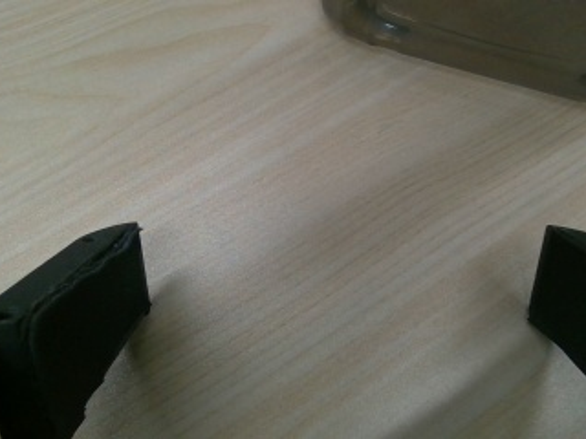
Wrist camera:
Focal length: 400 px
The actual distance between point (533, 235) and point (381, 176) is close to 4.4 cm.
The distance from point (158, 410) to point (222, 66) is 10.6 cm.
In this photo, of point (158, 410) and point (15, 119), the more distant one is point (15, 119).
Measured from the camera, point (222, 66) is 13.5 cm away.
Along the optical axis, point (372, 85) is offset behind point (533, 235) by 2.4 cm.
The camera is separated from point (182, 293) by 10.2 cm.
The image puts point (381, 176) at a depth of 11.6 cm.
